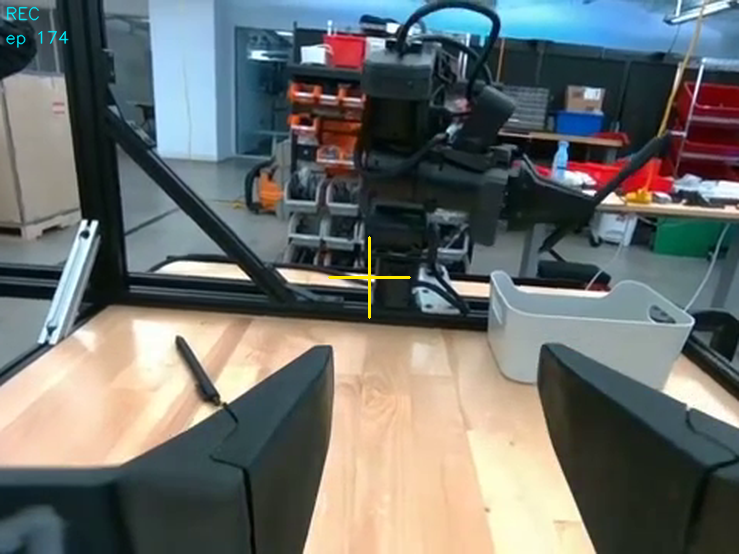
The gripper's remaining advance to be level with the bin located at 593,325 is 347 millimetres.
